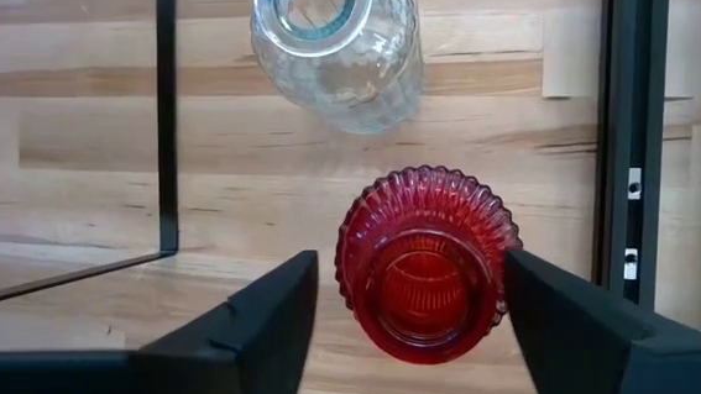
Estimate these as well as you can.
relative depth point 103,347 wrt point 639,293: 8.0cm
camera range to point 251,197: 22.9cm
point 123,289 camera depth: 24.7cm
